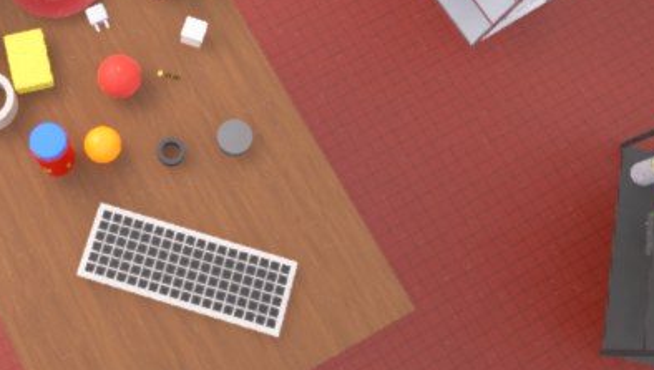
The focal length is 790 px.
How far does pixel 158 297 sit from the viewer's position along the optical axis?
52.53 inches

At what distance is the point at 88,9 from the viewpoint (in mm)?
1409

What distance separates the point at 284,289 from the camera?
1.380 metres

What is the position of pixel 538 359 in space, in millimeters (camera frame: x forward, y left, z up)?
(2462, -594, -498)

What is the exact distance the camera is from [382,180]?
247.6 centimetres

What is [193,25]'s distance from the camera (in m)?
1.421

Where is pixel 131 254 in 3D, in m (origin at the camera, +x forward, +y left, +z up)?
(1.336, 0.333, -0.122)

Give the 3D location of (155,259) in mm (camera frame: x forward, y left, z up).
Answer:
(1345, 294, -130)

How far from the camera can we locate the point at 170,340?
4.390ft

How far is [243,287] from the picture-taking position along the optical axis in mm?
1365

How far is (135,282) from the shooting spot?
4.357 ft

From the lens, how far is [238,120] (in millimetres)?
1416
